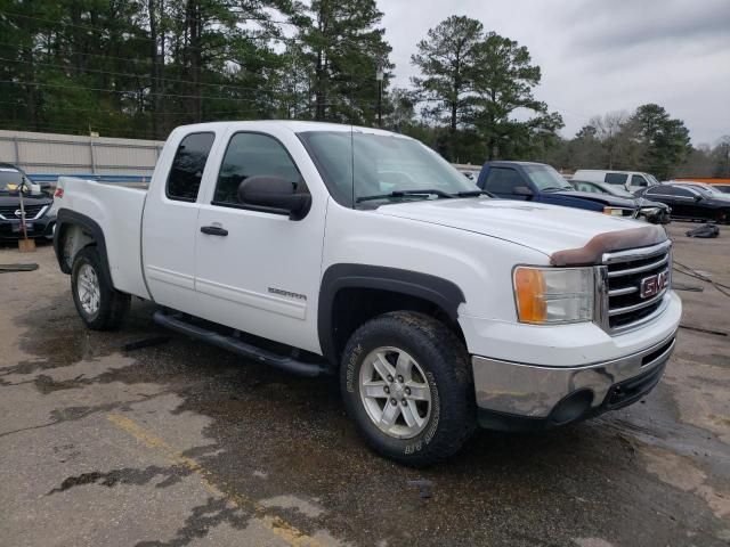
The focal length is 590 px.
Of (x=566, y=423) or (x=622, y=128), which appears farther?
(x=622, y=128)

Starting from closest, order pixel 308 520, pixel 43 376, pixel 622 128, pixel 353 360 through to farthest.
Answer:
1. pixel 308 520
2. pixel 353 360
3. pixel 43 376
4. pixel 622 128

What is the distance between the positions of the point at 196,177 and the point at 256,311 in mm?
1262

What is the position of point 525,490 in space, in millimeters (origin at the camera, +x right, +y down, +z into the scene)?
(842, 1141, 3104)

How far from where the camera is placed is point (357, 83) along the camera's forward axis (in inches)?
1694

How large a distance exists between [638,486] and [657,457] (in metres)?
0.45

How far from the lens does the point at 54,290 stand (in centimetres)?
775

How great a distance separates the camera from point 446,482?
3.14 metres

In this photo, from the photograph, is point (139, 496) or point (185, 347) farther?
point (185, 347)

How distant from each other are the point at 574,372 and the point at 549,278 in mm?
438

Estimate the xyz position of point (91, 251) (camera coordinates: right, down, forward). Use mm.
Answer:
(-2600, -212, 5625)

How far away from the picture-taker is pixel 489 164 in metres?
11.5

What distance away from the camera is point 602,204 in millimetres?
10594

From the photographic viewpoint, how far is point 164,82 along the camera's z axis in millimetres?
41594

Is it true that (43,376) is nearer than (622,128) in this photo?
Yes

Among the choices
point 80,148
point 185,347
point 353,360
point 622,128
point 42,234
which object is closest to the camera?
point 353,360

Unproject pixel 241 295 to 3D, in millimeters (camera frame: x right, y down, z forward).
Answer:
(-833, 150, 3977)

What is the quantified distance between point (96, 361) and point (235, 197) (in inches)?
79.5

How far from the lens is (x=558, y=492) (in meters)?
3.09

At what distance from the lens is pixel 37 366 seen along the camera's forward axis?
482 centimetres

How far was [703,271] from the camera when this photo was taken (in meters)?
11.0

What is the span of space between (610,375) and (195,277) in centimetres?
289

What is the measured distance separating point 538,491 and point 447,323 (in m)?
1.00
